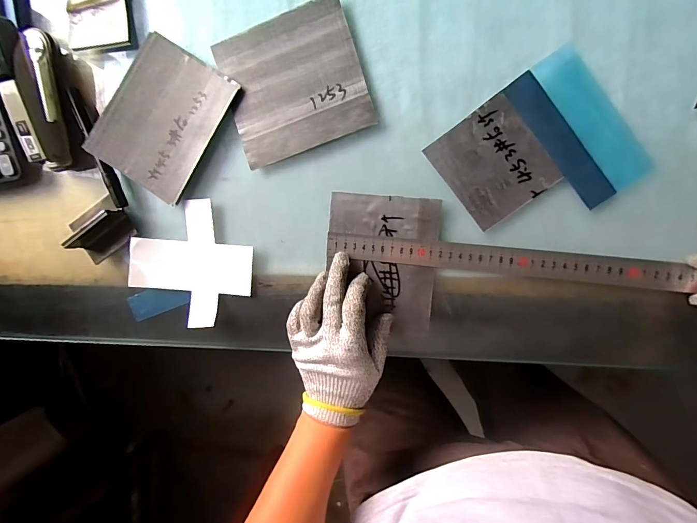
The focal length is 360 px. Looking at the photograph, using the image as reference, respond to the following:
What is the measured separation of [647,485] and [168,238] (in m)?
0.545

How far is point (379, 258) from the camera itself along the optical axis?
378 millimetres

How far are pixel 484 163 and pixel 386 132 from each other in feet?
0.340

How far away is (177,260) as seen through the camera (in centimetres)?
40.2

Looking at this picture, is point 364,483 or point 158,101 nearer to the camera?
point 158,101

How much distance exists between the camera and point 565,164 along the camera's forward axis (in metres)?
0.345

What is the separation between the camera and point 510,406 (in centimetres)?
57.0

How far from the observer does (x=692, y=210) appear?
33.8 cm

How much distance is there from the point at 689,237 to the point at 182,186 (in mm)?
513

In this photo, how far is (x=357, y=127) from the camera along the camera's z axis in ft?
1.201

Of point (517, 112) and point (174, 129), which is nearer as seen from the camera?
point (517, 112)

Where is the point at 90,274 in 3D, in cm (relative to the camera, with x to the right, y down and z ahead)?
(-30.9, 1.6, 42.6)

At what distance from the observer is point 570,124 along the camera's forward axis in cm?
34.0

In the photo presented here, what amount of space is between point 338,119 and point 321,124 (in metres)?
0.019

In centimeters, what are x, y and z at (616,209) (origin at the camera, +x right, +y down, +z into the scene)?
(26.1, -5.1, 34.6)

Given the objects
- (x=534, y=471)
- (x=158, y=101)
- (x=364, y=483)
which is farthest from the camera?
(x=364, y=483)

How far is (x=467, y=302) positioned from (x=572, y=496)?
183 mm

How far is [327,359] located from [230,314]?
0.131m

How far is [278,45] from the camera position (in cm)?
37.0

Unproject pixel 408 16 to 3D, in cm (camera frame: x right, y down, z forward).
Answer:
(6.1, -24.8, 36.0)

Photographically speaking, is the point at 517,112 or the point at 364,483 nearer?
the point at 517,112

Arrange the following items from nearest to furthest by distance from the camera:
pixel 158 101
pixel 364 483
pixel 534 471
1. pixel 534 471
2. pixel 158 101
3. pixel 364 483

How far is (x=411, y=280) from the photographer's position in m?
0.376
